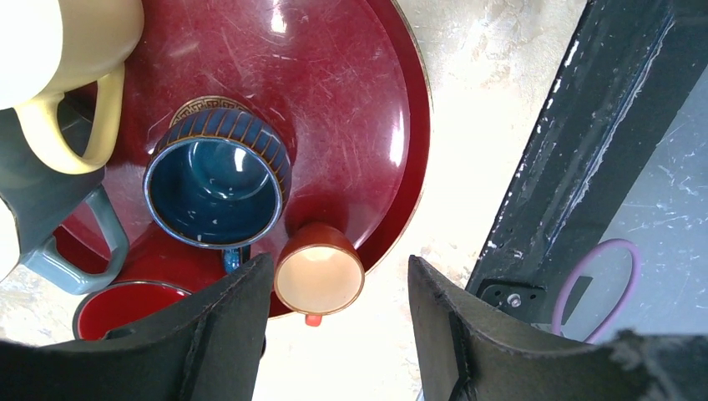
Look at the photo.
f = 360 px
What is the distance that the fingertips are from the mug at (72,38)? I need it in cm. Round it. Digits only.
14
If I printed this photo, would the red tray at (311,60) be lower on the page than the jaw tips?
No.
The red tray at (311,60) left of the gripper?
Yes.
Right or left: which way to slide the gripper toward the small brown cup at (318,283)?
left
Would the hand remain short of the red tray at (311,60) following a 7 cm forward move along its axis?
Yes.
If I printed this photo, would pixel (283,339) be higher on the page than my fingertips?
No.
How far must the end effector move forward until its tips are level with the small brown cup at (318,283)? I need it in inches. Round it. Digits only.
2
